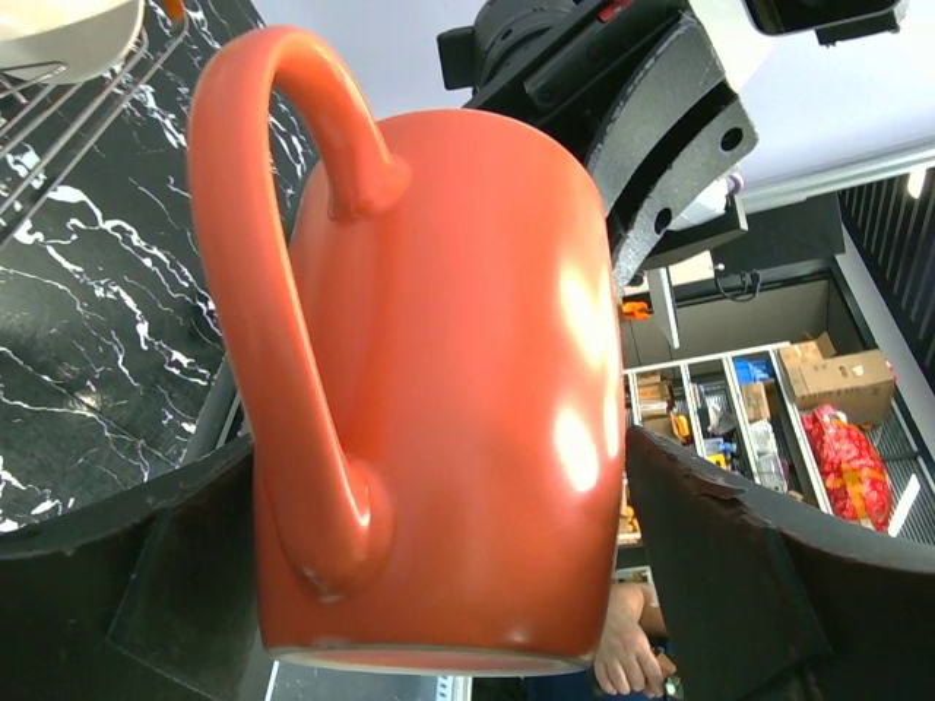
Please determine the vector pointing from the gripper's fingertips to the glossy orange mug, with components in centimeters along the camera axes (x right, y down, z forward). [-0.6, -2.0, -5.6]
